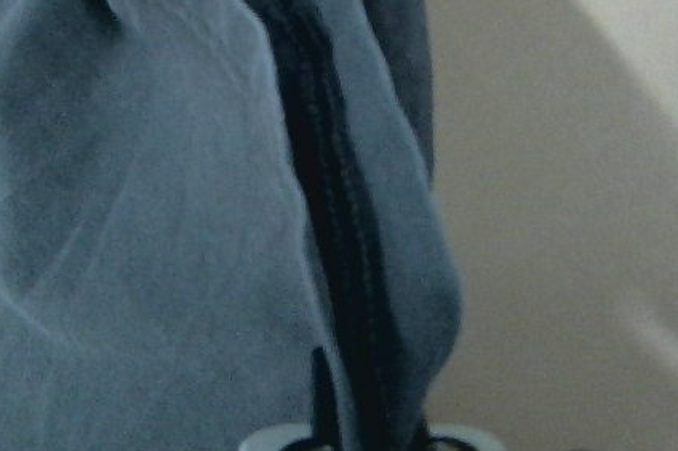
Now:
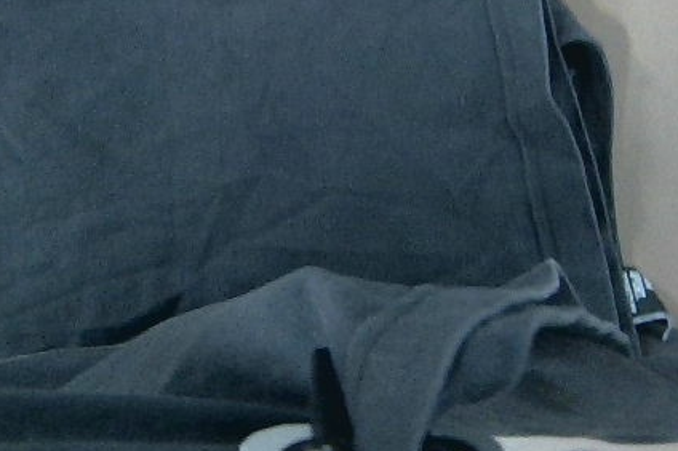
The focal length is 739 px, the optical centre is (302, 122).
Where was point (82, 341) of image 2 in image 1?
out of view
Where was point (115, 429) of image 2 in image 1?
out of view
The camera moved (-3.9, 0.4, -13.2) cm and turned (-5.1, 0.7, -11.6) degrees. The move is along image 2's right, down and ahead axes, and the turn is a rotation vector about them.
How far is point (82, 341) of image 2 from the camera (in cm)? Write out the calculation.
In image 1: out of view, so can't triangulate
Depth by eye ≈ 35.0 cm
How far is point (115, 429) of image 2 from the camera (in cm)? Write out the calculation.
In image 1: out of view, so can't triangulate
Depth by eye ≈ 19.4 cm
